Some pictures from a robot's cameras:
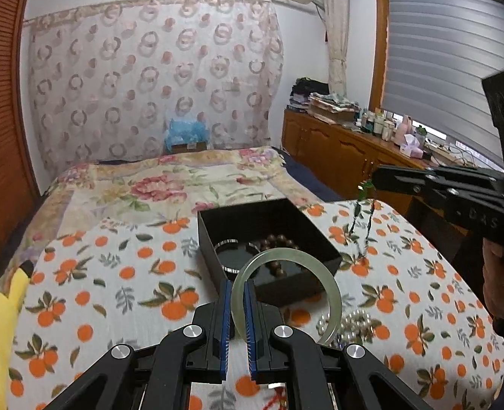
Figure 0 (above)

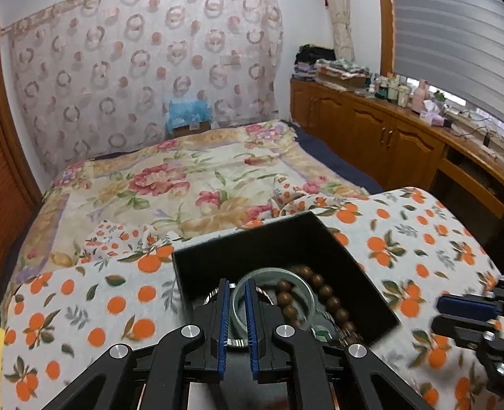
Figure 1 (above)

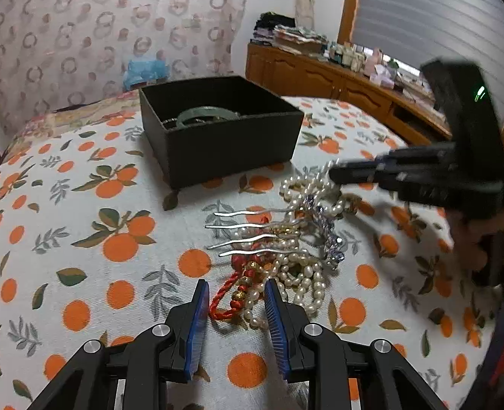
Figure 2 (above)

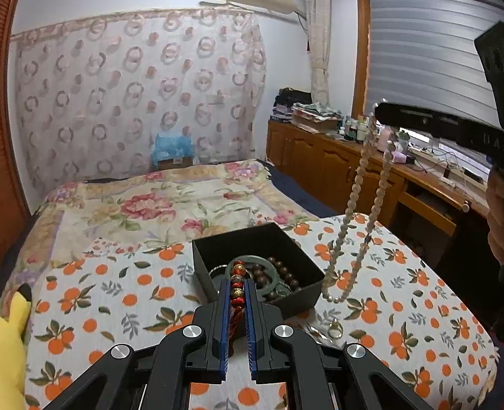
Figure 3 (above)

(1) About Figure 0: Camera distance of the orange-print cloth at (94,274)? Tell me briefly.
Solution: Approximately 0.24 meters.
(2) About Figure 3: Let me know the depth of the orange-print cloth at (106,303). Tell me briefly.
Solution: Around 0.25 meters.
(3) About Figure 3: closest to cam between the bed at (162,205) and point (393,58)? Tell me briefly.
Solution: the bed at (162,205)
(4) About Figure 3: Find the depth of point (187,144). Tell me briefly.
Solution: The camera is 1.99 meters from point (187,144).
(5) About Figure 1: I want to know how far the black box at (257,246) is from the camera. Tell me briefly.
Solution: The depth is 0.20 meters.
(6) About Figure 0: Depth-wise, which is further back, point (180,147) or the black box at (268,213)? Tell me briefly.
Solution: Point (180,147) is the farther one.
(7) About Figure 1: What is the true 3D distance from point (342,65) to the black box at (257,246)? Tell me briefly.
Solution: Somewhere around 1.71 meters.
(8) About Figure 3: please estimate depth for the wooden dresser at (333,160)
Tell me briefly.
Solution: About 1.66 meters from the camera.
